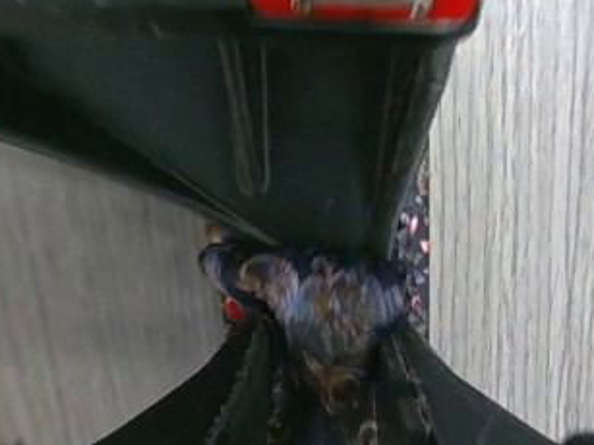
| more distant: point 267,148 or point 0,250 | point 0,250 |
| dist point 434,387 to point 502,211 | 6.7 cm |
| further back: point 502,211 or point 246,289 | point 502,211 |
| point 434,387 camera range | 10.0 cm |
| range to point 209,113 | 10.5 cm |
